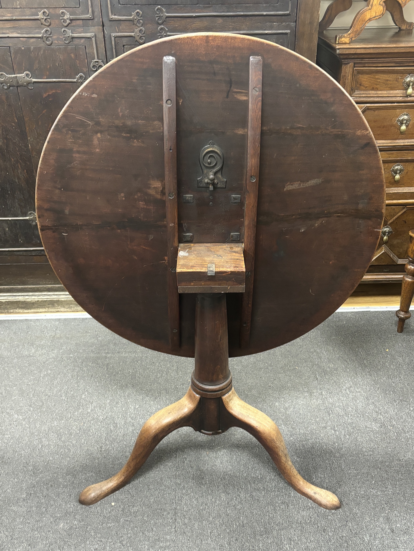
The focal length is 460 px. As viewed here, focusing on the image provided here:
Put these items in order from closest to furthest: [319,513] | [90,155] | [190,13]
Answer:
[90,155] → [319,513] → [190,13]

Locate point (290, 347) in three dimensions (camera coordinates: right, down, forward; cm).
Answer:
(39, 34, 217)

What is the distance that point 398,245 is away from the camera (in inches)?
95.2

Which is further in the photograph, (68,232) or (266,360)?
(266,360)

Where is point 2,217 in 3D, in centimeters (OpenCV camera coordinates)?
(-103, -30, 232)

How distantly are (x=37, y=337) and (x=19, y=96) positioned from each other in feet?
3.72

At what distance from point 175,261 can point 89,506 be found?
87 centimetres

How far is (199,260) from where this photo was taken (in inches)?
43.5

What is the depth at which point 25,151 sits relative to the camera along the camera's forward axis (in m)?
2.19

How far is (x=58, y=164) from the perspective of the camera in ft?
3.52

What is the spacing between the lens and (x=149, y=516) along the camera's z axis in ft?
4.69

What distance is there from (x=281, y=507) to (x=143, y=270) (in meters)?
0.87

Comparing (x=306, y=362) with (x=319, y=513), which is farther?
(x=306, y=362)

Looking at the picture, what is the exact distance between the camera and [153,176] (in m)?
1.10

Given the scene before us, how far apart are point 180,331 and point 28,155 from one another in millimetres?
1346

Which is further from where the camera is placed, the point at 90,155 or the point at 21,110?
the point at 21,110

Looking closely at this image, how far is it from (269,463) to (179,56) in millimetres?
1314

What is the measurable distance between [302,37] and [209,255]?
1.30 metres

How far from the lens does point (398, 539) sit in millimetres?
1347

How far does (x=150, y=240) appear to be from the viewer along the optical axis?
118cm

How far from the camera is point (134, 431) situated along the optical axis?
5.72 ft

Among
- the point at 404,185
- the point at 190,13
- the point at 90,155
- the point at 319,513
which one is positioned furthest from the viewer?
the point at 404,185

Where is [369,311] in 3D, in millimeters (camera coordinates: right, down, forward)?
(856, 189, 2432)
